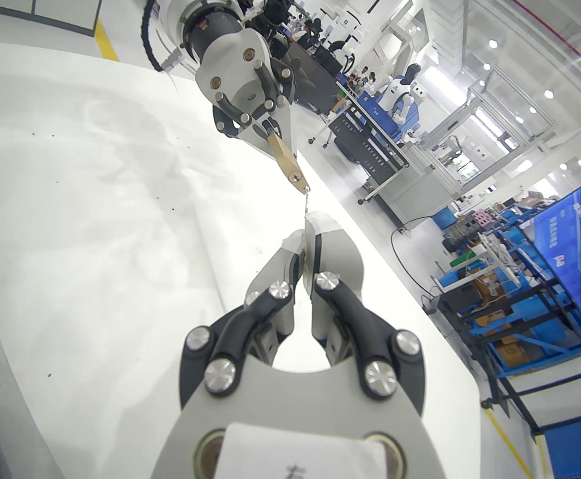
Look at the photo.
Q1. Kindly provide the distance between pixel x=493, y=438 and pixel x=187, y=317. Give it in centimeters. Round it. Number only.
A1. 280

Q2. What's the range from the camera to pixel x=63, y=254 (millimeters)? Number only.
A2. 183

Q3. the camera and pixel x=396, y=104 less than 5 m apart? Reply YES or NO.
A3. YES

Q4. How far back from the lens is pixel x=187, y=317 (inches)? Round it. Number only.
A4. 9

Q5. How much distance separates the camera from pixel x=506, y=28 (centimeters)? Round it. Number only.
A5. 377

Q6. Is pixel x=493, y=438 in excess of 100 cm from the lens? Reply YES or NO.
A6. YES

